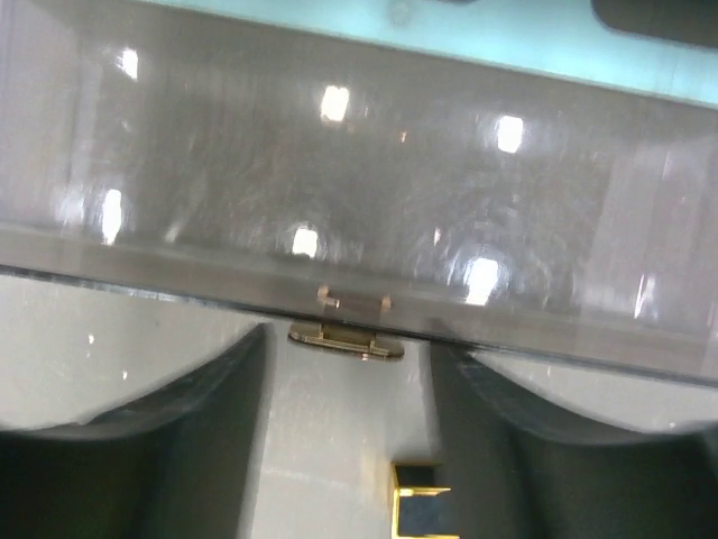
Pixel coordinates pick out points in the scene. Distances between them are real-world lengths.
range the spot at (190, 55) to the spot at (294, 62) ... 4.3 cm
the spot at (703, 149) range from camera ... 18.7 cm
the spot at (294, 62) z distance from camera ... 18.1 cm
